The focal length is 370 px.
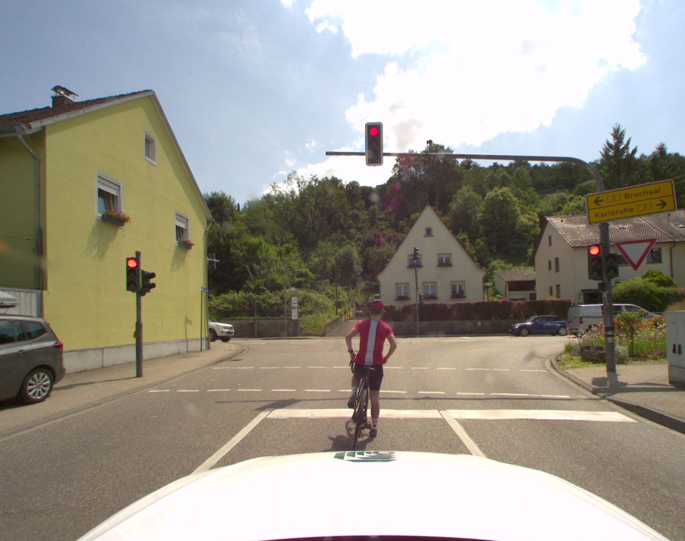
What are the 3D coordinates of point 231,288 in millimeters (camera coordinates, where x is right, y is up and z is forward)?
(-12252, -2140, 42019)

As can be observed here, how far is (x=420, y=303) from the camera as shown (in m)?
28.6

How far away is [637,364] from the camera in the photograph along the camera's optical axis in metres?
8.99

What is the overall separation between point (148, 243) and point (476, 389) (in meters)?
12.2

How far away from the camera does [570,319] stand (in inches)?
814

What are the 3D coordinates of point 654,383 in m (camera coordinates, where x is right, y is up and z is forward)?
(6.02, -2.14, 6.69)

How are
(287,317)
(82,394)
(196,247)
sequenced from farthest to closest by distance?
(287,317) > (196,247) > (82,394)

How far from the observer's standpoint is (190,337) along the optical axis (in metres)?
16.0

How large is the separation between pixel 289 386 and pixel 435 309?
22.9 metres

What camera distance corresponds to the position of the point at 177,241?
51.8 feet

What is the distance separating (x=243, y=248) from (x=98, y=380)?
35.1m

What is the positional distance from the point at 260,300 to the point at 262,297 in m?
0.84

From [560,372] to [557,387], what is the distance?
2.06 meters

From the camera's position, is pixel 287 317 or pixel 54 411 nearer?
pixel 54 411

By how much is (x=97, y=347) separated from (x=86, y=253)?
271 cm

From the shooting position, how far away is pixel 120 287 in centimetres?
1226

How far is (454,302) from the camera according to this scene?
1127 inches

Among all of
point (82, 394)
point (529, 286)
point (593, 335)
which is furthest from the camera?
point (529, 286)

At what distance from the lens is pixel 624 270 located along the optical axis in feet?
105

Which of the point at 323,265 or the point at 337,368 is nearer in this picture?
the point at 337,368

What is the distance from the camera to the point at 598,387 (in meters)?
6.82

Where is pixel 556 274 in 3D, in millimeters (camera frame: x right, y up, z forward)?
(21764, -473, 36742)

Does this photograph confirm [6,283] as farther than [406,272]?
No
